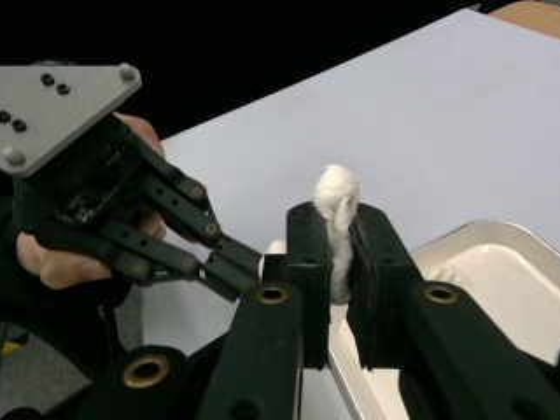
Estimate the camera's range to the spot at pixel column 67, row 210.
A) 38.2 cm
B) 75.7 cm
C) 150.0 cm
D) 19.3 cm
D)
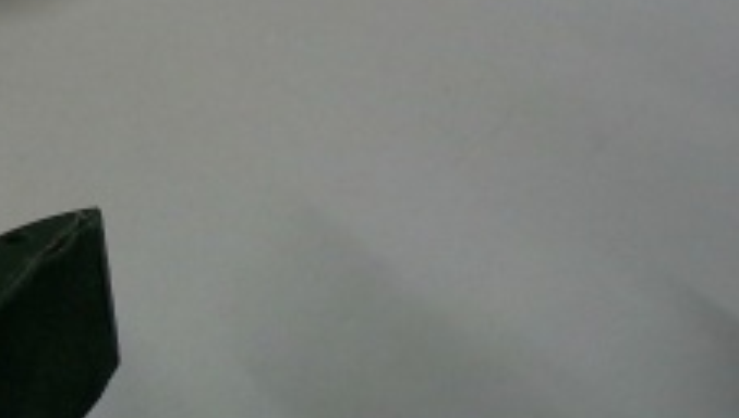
Estimate the camera's range to the spot at pixel column 299, row 164.
A) 21.9 cm
B) 14.3 cm
B)
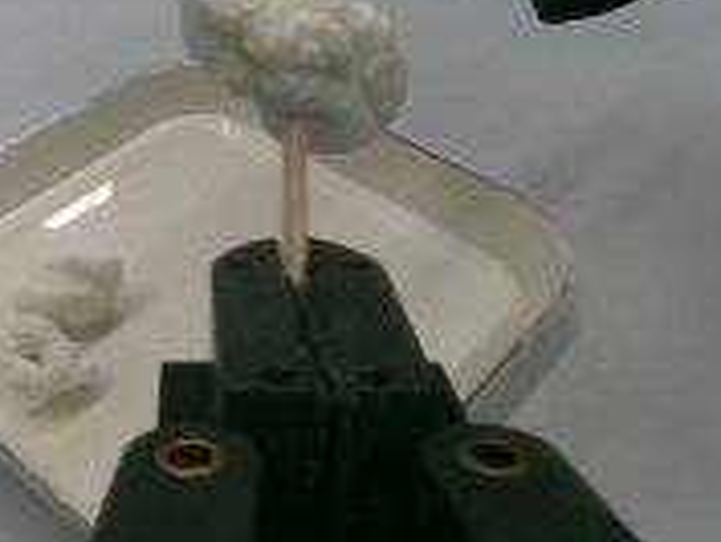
Estimate the camera's range to the spot at pixel column 690, row 165.
A) 21.2 cm
B) 31.1 cm
B)
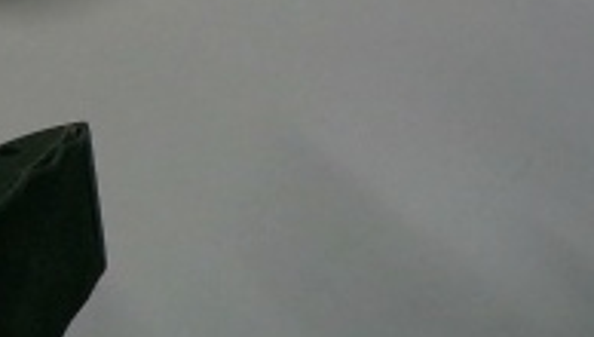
Estimate the camera's range to the spot at pixel column 574, row 249.
A) 59.9 cm
B) 6.0 cm
C) 27.7 cm
D) 12.9 cm
D)
